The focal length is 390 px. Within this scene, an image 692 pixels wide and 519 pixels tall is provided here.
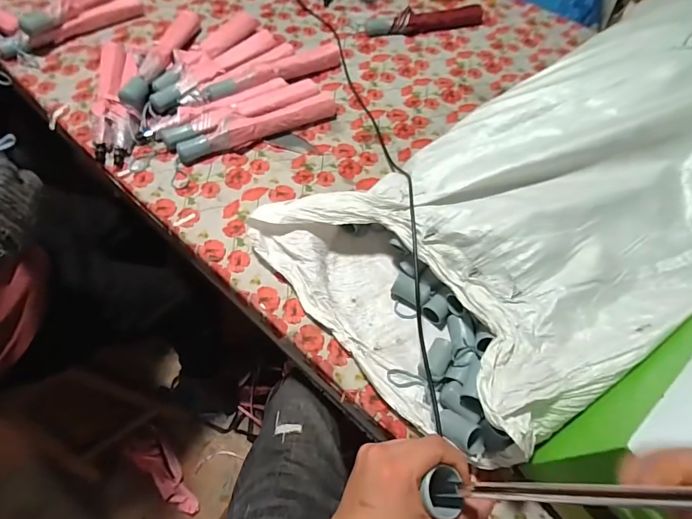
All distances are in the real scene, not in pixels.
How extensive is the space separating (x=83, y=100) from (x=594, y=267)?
3.285 feet

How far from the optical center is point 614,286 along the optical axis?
21.68 inches

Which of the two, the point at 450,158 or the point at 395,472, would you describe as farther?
the point at 450,158

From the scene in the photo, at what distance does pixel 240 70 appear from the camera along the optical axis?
854 mm

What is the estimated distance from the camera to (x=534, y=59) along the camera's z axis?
40.07 inches

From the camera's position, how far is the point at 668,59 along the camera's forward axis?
59.5 centimetres

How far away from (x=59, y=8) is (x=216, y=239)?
0.695m

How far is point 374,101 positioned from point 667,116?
0.545 meters

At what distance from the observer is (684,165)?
1.863 feet

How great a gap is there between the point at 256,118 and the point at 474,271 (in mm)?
519

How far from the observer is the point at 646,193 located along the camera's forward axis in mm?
575

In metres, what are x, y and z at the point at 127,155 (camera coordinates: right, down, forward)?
(-0.424, -0.202, 0.758)

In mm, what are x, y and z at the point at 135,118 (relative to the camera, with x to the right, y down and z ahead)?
(-414, -277, 770)

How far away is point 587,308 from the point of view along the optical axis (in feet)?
1.796

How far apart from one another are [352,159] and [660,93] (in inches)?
19.87

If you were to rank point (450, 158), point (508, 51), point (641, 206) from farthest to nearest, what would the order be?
point (508, 51), point (450, 158), point (641, 206)

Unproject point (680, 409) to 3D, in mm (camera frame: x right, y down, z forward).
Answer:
(296, 133, 352)

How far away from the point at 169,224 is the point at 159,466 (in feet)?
2.627

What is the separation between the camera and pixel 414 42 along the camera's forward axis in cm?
102.3

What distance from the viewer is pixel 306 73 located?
91.1 centimetres

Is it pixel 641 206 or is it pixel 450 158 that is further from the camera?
pixel 450 158

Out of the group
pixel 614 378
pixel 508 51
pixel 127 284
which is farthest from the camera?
pixel 508 51

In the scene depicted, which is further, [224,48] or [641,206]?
[224,48]
